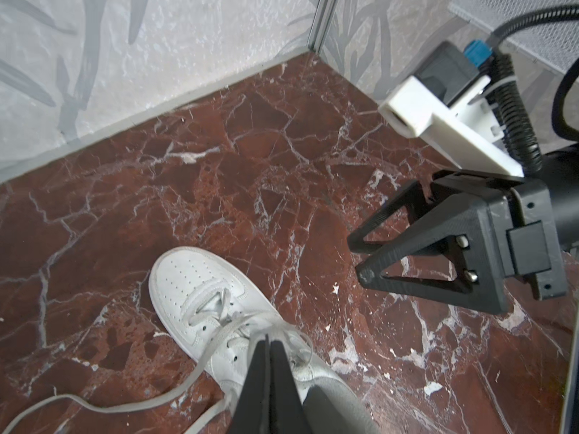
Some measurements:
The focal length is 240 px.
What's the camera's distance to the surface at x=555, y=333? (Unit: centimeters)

41.5

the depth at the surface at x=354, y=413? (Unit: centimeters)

20.8

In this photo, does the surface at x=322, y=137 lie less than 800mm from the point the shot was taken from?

Yep.

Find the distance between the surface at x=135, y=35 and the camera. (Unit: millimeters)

342

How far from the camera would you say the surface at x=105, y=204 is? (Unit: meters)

0.312

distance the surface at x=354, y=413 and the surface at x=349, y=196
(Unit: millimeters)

298

